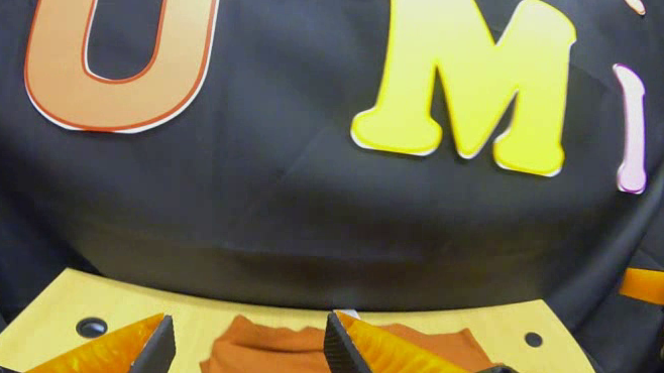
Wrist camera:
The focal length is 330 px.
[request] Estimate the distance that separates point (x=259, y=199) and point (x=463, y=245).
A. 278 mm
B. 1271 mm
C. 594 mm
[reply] A
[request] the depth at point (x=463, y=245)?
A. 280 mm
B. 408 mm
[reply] B
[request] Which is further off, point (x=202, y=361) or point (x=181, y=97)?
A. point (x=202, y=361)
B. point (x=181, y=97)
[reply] A
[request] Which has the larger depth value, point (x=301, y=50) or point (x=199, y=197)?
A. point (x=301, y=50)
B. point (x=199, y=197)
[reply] B
